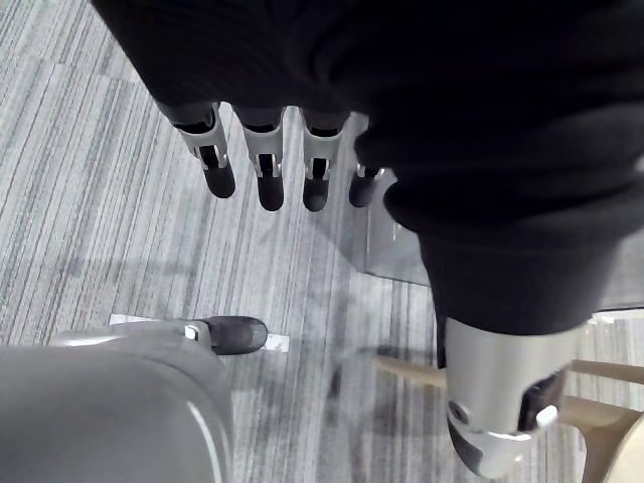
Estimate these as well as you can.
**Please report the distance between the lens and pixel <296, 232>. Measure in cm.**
About 63.6 centimetres.

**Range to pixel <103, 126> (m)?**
Close to 0.591 metres.

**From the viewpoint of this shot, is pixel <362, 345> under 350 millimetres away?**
Nope.

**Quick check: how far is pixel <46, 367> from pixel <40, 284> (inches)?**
Roughly 20.1 inches.

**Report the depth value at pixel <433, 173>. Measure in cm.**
Depth: 5.7 centimetres.

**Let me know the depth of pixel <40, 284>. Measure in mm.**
Close to 524 millimetres.

